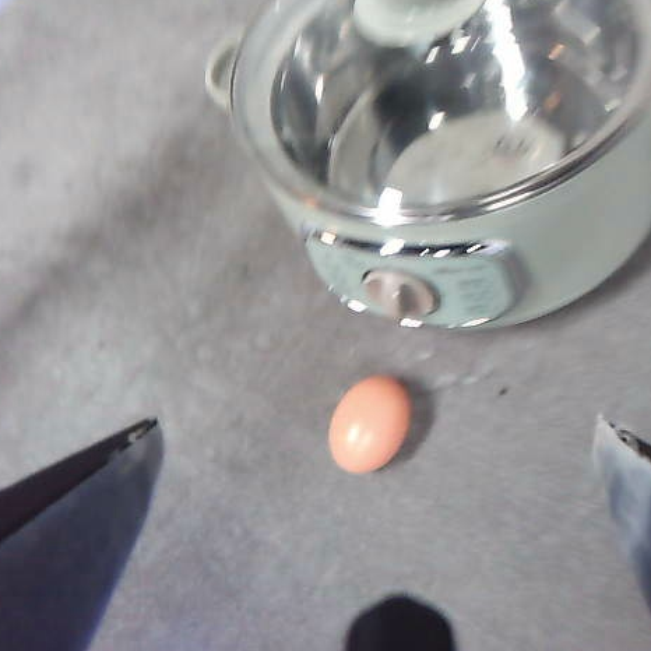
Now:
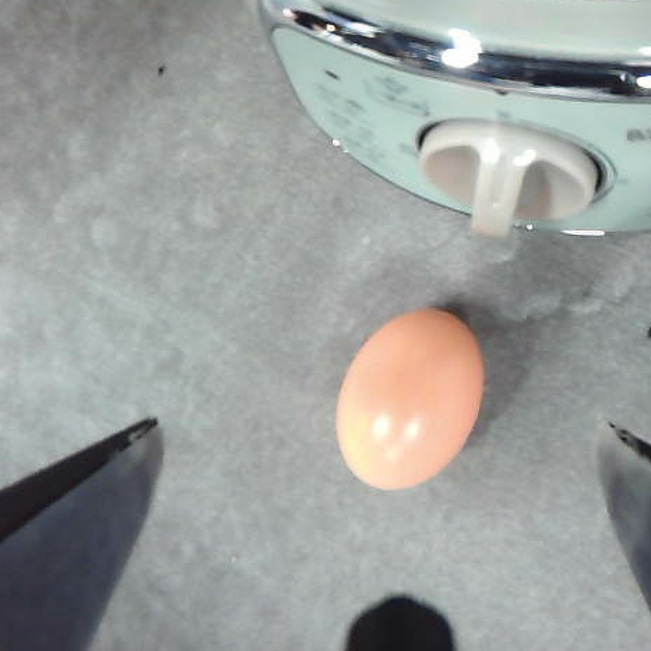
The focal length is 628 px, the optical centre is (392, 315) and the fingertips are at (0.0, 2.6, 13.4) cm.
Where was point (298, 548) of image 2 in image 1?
[303, 525]
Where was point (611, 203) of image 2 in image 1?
[444, 305]
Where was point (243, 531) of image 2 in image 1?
[272, 518]
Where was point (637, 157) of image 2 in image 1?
[441, 281]
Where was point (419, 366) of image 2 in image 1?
[374, 401]
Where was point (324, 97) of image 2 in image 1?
[326, 266]
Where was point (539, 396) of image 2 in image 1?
[445, 428]
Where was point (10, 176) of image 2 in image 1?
[152, 325]
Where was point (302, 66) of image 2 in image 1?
[316, 254]
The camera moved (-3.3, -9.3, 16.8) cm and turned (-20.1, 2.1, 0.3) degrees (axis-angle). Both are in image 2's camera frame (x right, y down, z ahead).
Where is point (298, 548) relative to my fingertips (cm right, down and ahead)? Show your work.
Match in image 1: (303, 525)
Lens distortion: small
Without the rotation = (303, 525) rotated by (20.1, -2.1, -0.3) degrees = (285, 298)
Parallax in y = 298 - 548 = -250 px
Pixels from centre = 298 - 315 = -17 px
Depth = (focal length * move down - pixels from centre * move ahead) / parallax = (628 * (-9.3) - (-17) * 16.8) / (-250) = (-5840.4 - (-285.6)) / (-250) = -5554.8 / (-250) = 22.2 cm
Right of the camera = (x - centre x) * depth / focal length = (298 - 392) * 22.2 / 628 = -3.3 cm
Down from the camera = (y - centre y) * depth / focal length = (548 - 315) * 22.2 / 628 = 8.2 cm
From the fingertips = (right, down, depth) - fingertips = (-3.3, 8.2, 22.2) - (0.0, 2.6, 13.4) = (-3.3, 5.6, 8.8) cm
Is that point where the fingertips would close? no
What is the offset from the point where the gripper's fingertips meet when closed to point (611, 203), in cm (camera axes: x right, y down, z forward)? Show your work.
Match in image 1: (444, 305)
Lens distortion: small
Without the rotation = (444, 305) rotated by (20.1, -2.1, -0.3) degrees = (423, 74)
Parallax in x = 423 - 611 = -188 px
Pixels from centre = 423 - 392 = 31 px
Depth = (focal length * move right - pixels from centre * move ahead) / parallax = (628 * (-3.3) - 31 * 16.8) / (-188) = (-2072.4 - 520.8) / (-188) = -2593.2 / (-188) = 13.8 cm
Right of the camera = (x - centre x) * depth / focal length = (611 - 392) * 13.8 / 628 = 4.8 cm
Down from the camera = (y - centre y) * depth / focal length = (203 - 315) * 13.8 / 628 = -2.5 cm
From the fingertips = (right, down, depth) - fingertips = (4.8, -2.5, 13.8) - (0.0, 2.6, 13.4) = (4.8, -5.1, 0.4) cm
Is that point where the fingertips would close? no
